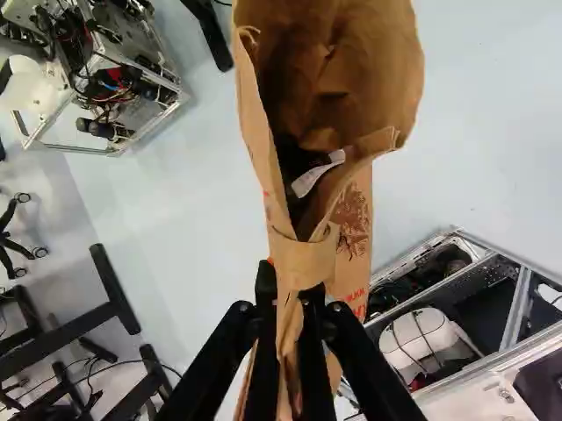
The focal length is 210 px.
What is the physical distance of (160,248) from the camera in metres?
1.134

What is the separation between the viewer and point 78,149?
81.4cm

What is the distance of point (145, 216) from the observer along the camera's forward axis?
1.122 meters

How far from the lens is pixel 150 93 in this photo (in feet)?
2.642

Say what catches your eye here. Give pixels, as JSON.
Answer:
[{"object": "bag", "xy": [350, 78]}]

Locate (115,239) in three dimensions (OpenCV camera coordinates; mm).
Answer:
(-1015, 122, 1212)

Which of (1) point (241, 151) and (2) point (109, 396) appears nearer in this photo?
(1) point (241, 151)

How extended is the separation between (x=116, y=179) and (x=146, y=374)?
123.3 cm

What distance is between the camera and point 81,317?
1.027 metres

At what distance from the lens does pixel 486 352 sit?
383 millimetres

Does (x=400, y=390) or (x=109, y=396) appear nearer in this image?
(x=400, y=390)

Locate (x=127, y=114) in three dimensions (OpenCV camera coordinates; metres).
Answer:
(-0.764, -0.497, 0.977)

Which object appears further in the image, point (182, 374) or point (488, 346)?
point (182, 374)

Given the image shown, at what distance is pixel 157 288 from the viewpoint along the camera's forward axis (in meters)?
1.191

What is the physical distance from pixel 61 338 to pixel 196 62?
4.514 ft

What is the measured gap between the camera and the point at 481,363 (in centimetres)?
31.9

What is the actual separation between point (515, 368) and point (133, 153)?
1491mm

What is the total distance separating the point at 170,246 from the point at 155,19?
106.5 cm
